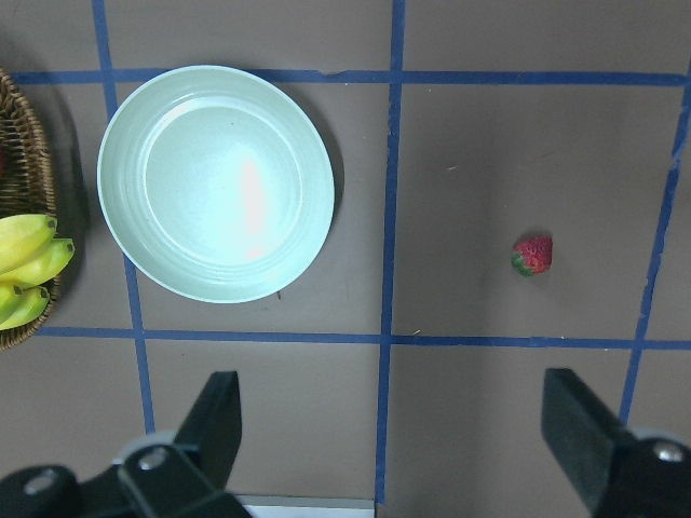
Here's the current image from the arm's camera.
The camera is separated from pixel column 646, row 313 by 0.46 m.
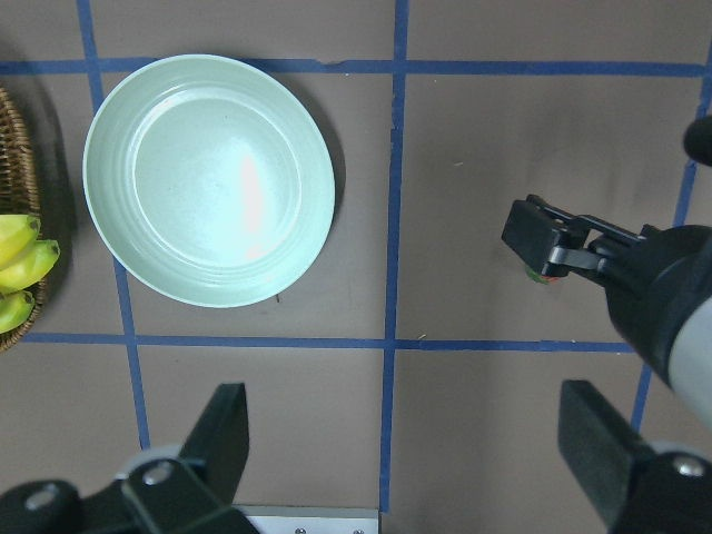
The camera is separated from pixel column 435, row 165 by 0.42 m.
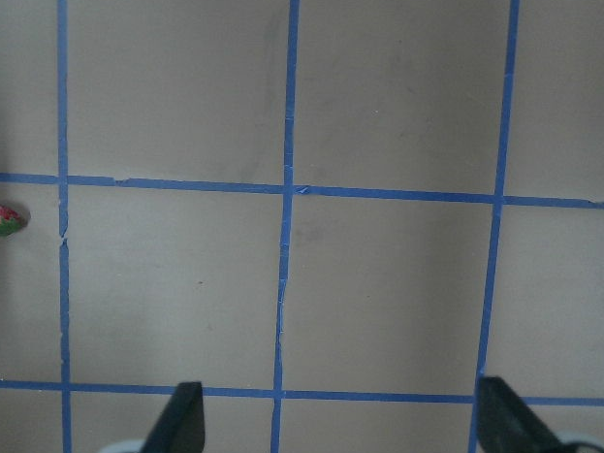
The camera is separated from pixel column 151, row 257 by 0.50 m.
